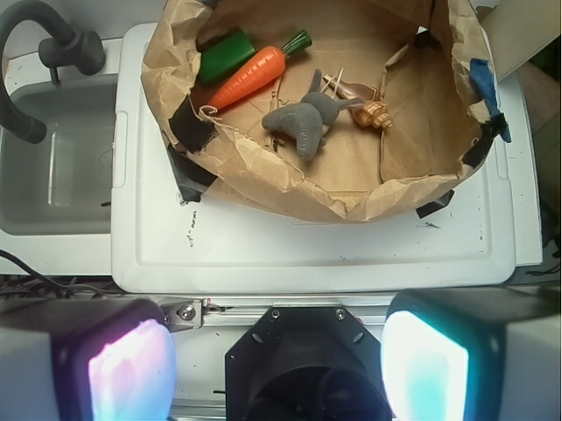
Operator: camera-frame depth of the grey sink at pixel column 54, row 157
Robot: Depth: 0.350 m.
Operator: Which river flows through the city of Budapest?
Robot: The Danube
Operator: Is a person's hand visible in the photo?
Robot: No, none is visible.
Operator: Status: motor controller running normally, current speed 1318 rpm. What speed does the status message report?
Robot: 1318 rpm
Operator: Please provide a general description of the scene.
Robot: A brown paper container with several small toy-like items inside rests on a white surface beside a grey sink with a dark faucet. Two gripper fingers with glowing, pale coloured tips extend into view from the lower part of the photo.
